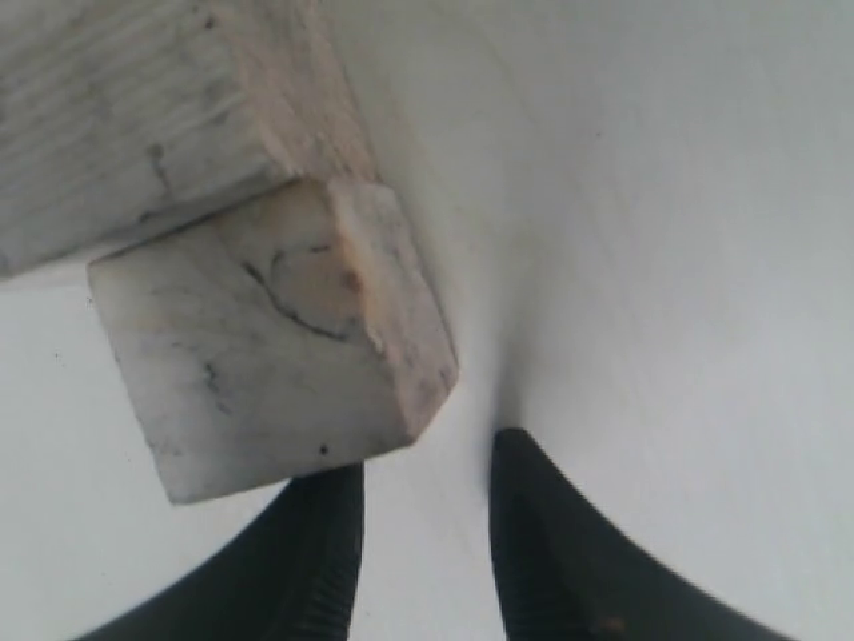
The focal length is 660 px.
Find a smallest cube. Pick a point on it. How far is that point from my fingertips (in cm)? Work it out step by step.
Where the fingertips would meet: at (421, 468), depth ≈ 12.0 cm
Smallest cube: at (274, 362), depth ≈ 8.6 cm
Forward = object depth - fingertip depth = 8.6 - 12.0 = -3.4 cm
Right of the fingertips ≈ -1.9 cm
Down from the fingertips ≈ -2.3 cm
Total distance = √(forward² + right² + down²) = √((-3.4)² + (-1.9)² + (-2.3)²) = 4.5 cm
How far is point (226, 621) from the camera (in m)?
0.063
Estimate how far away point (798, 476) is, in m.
0.114
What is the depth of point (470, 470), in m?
0.128
